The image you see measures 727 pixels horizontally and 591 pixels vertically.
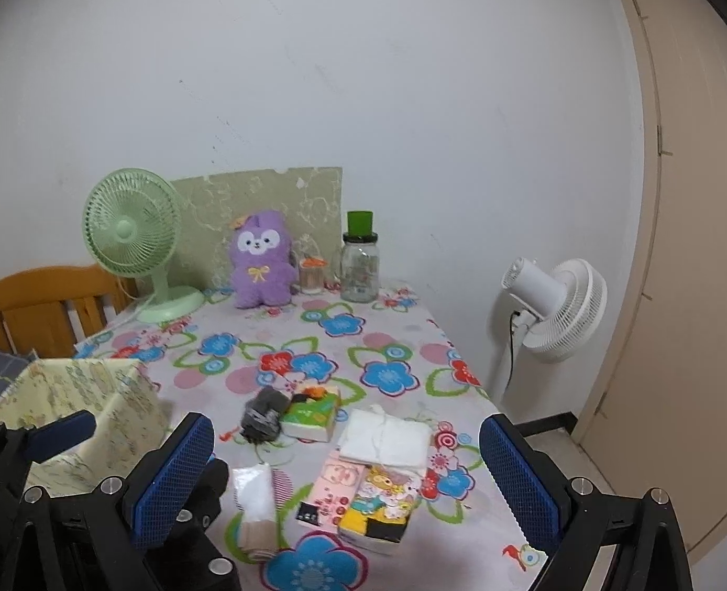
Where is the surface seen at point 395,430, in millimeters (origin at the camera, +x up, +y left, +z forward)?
(-135, -33, 304)

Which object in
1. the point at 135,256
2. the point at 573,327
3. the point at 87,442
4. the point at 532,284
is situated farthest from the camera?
the point at 532,284

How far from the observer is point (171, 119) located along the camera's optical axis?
58.3 centimetres

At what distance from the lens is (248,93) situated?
60.1 centimetres

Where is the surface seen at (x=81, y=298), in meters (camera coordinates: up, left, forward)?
(0.013, 0.793, 0.654)

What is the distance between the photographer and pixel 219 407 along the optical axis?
14.01 inches

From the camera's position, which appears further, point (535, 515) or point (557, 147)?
point (557, 147)

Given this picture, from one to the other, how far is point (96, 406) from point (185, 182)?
0.561 meters

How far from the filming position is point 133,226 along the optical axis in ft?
1.506

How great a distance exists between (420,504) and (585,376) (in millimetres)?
1215

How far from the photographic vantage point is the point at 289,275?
0.664 m

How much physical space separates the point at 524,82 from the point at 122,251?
1.030 metres

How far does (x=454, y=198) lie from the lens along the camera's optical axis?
0.766 m

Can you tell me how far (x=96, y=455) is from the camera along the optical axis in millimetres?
167

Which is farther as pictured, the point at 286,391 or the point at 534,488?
the point at 286,391

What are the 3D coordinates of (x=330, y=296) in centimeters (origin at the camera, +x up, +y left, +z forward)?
(-0.3, 7.1, 70.5)

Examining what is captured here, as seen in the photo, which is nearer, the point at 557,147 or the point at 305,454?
the point at 305,454

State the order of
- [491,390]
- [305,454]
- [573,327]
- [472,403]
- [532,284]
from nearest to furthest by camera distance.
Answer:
[305,454], [472,403], [573,327], [532,284], [491,390]

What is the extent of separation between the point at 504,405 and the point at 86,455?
3.941ft

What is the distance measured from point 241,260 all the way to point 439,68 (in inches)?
25.84

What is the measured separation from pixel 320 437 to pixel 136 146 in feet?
2.550

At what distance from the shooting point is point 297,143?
668 millimetres

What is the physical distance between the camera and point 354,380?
16.66 inches
